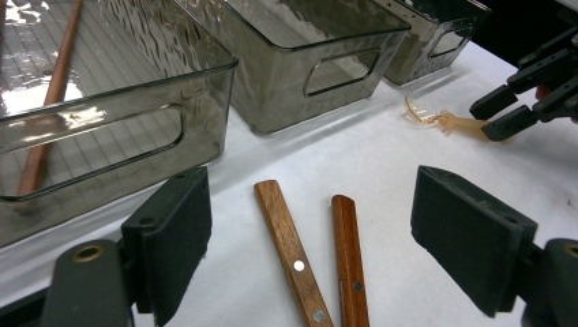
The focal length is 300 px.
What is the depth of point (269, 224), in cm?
17.8
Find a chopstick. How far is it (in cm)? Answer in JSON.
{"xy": [34, 166], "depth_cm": 16.2}
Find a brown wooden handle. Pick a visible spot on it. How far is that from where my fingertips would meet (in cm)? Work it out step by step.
Where the fingertips would meet: at (315, 180), depth: about 11.2 cm
Brown wooden handle: at (300, 275), depth: about 15.8 cm
Forward = object depth - fingertip depth = 15.8 - 11.2 = 4.6 cm
Right of the fingertips: about -0.4 cm
Down from the fingertips: about 5.4 cm
Straight-line distance = sqrt(forward^2 + right^2 + down^2) = sqrt(4.6^2 + (-0.4)^2 + 5.4^2) = 7.1 cm
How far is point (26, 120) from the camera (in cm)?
10.6
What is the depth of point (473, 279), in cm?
7.5
